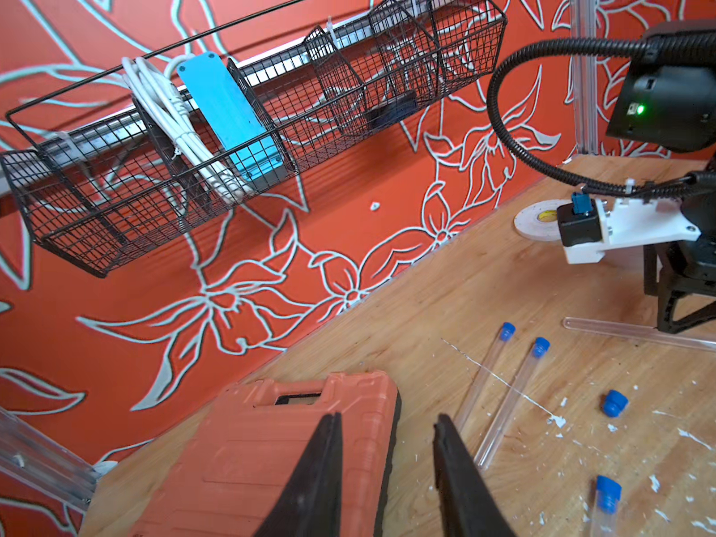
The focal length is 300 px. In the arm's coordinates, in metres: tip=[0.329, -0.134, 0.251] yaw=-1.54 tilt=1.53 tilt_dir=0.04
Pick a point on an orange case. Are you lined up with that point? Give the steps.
Orange case: at (258, 456)
Spot straight below the gripper: below the picture
Gap right in the picture ~ -0.221 m
Gap up in the picture ~ 0.130 m
Picture right, in the arm's axes = (cos(yaw), sin(yaw)) = (cos(-1.54), sin(-1.54)) = (0.031, -1.000)
Picture up, in the arm's axes = (-sin(yaw), cos(yaw)) = (1.000, 0.031)
Move = gap right * picture right + gap up * picture up = -0.221 * (0.031, -1.000) + 0.130 * (1.000, 0.031) = (0.123, 0.225) m
New position = tip + move = (0.329, -0.134) + (0.123, 0.225) = (0.452, 0.091) m
Length of the move = sqrt(0.123**2 + 0.225**2) = 0.256 m
Lined up (within 0.02 m)? 0.256 >= 0.02, so no
